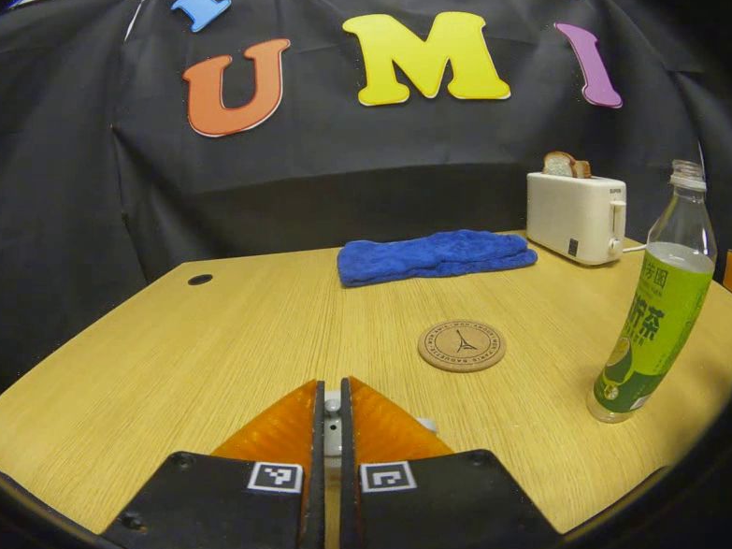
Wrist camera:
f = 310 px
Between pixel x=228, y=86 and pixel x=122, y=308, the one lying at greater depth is pixel x=228, y=86.
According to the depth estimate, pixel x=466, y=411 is 19.1 cm from the camera.
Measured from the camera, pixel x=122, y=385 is 21.1 cm away.
